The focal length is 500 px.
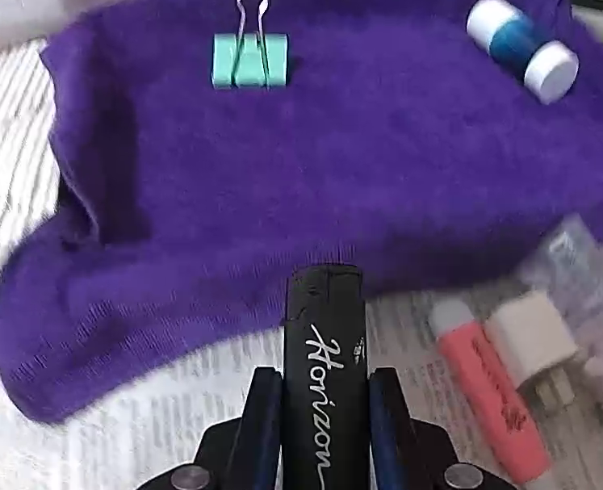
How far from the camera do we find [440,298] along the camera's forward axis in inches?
7.71

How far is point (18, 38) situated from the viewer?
0.295 metres

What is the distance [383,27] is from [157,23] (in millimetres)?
147

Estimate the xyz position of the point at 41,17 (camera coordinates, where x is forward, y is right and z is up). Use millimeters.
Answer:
(285, -182, 159)

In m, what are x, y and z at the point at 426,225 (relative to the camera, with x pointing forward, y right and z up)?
(0.173, 0.044, 0.007)

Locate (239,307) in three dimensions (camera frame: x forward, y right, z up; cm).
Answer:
(17.2, -2.2, -2.2)

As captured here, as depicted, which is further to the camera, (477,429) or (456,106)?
(456,106)

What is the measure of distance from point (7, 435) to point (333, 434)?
13.0 cm

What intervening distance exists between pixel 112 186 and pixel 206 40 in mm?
128

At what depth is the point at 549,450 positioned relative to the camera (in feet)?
0.523

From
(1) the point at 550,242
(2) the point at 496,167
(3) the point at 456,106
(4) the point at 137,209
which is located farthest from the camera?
(3) the point at 456,106

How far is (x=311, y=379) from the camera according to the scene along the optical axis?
4.54 inches

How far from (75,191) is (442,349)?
6.06 inches

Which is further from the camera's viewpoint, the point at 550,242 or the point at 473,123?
the point at 473,123

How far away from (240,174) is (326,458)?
0.488 ft

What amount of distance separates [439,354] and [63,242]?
14.6cm

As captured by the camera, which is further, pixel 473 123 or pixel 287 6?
pixel 287 6

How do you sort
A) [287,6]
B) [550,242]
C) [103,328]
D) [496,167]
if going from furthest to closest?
[287,6], [496,167], [550,242], [103,328]

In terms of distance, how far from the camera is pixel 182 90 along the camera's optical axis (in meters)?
0.262

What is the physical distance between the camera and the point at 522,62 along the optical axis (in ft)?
0.881

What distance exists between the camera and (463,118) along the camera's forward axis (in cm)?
25.9

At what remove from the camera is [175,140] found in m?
0.239

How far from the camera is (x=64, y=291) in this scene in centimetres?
14.9
